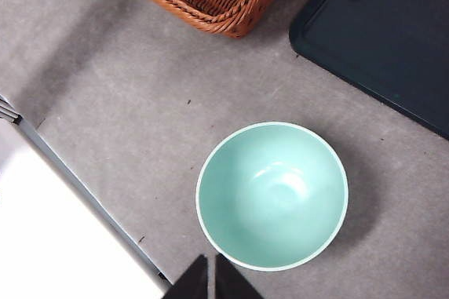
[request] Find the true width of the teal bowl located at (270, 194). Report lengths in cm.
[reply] Just about 11.9 cm.
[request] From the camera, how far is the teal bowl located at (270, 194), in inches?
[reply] About 13.1 in.
